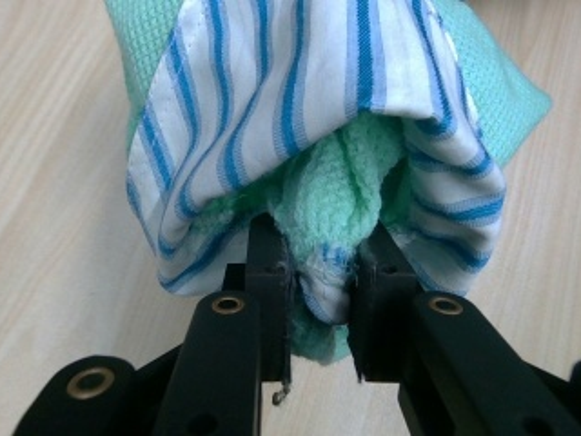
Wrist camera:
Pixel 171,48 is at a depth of 8.3 centimeters.
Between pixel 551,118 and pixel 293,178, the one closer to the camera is pixel 293,178.
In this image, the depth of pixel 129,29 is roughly 8.7 centimeters.
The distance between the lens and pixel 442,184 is 8.4 centimeters.
